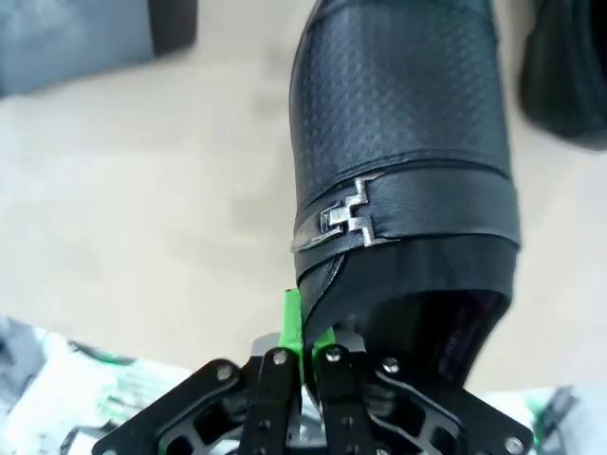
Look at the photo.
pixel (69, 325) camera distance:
35.6 centimeters
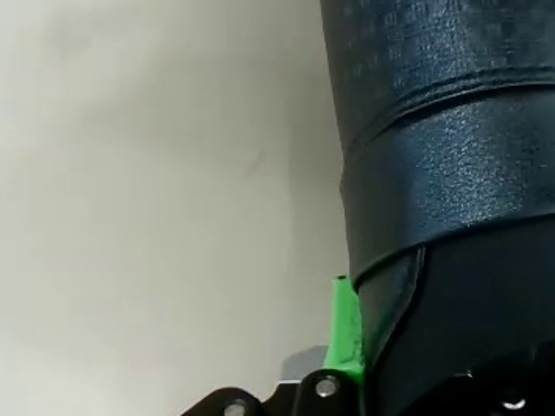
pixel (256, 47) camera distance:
16.1 centimeters
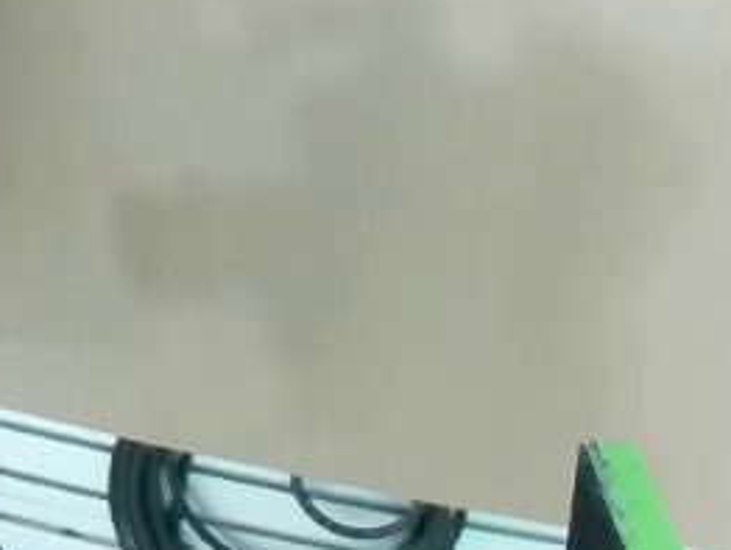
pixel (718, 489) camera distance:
34.8 centimeters
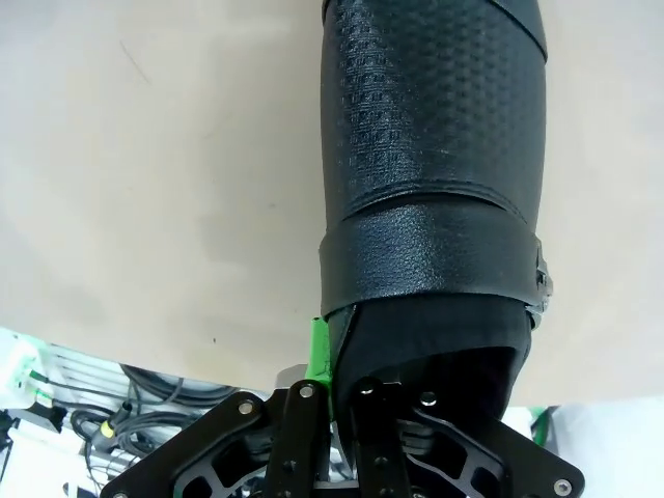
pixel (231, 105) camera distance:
15.2 centimeters
